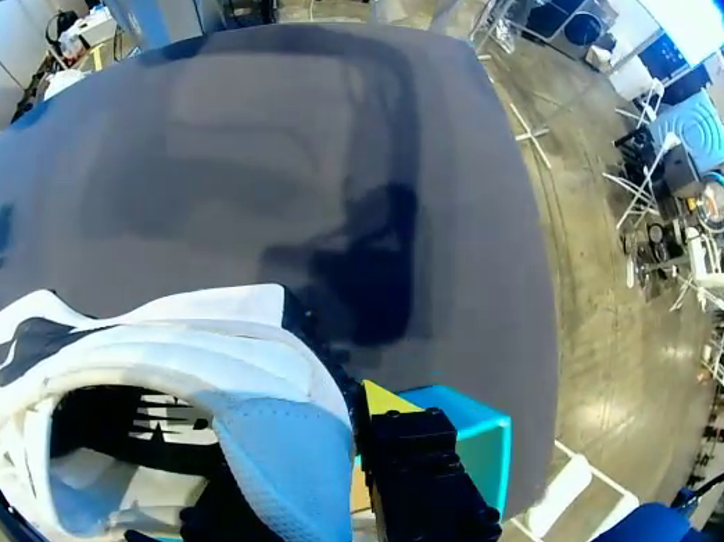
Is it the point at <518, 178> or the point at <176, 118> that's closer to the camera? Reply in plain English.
Comparing how far the point at <518, 178> and the point at <176, 118> are from the camera, the nearer is the point at <176, 118>.

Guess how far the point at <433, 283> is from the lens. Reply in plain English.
Relative to the camera, the point at <433, 283> sits at a depth of 14.6 inches.

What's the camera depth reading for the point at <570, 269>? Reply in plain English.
The z-distance from the camera to the point at <570, 269> is 54.9 inches.

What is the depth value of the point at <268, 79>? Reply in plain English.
The photo places the point at <268, 79> at a depth of 14.6 inches.

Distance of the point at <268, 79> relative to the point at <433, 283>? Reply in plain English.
Measured point to point, the point at <433, 283> and the point at <268, 79> are 15.5 inches apart.

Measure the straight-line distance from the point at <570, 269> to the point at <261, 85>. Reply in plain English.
The point at <570, 269> and the point at <261, 85> sit about 68.2 inches from each other.

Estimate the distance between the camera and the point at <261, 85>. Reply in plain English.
The range from the camera to the point at <261, 85> is 14.4 inches.

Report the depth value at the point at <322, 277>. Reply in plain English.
The point at <322, 277> lies at roughly 13.6 inches from the camera.

